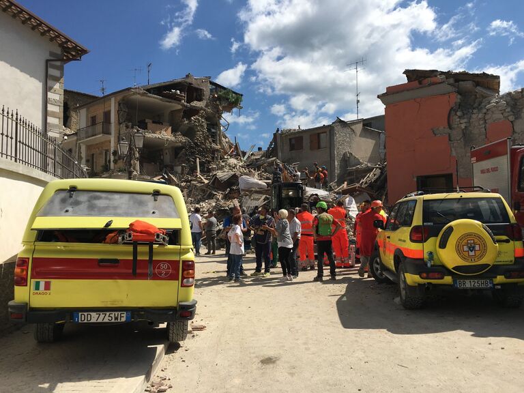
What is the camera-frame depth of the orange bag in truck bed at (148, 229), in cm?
391.2
